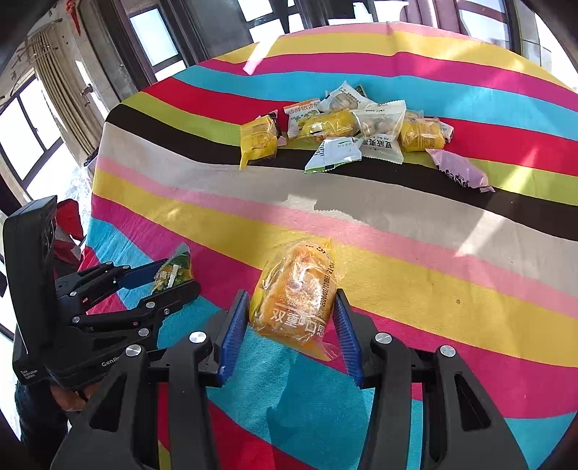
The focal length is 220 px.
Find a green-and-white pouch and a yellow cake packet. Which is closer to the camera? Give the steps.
Green-and-white pouch: at (334, 153), depth ≈ 20.5 cm
Yellow cake packet: at (296, 296), depth ≈ 10.5 cm
Comparison: 10.5 < 20.5
Closer to the camera: yellow cake packet
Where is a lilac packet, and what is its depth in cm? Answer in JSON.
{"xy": [460, 171], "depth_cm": 16.6}
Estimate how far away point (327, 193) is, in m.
0.213
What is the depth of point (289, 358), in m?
0.130
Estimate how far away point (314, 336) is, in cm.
9.8
